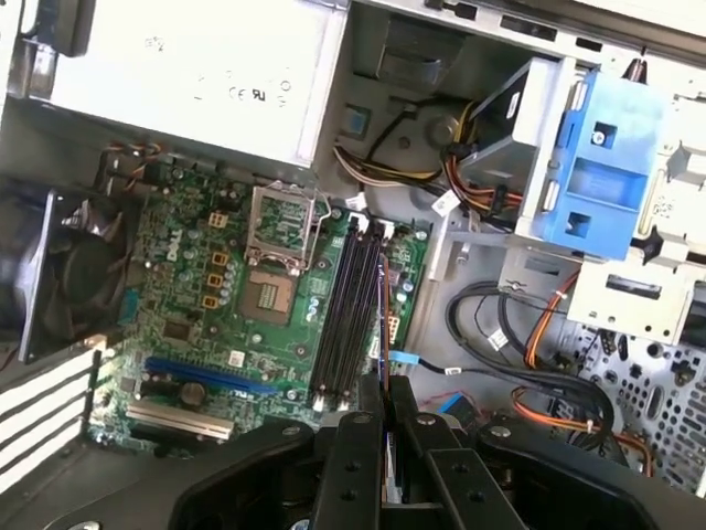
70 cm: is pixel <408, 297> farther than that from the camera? nope
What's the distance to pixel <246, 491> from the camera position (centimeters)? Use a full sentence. From where the picture was taken, pixel <246, 491> is about 9.6 cm away.
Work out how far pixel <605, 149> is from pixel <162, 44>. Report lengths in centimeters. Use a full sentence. The Euclidean distance from pixel <605, 149> to pixel <162, 44> measures 21.6 cm.
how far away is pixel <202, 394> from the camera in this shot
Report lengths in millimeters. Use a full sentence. The estimated depth of pixel <202, 394> from the camera is 365 mm.
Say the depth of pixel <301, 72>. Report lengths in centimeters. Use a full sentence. Pixel <301, 72> lies at roughly 20.9 cm from the camera.
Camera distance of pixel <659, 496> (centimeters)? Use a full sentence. Relative to the camera, pixel <659, 496> sits at a depth of 8.0 cm.
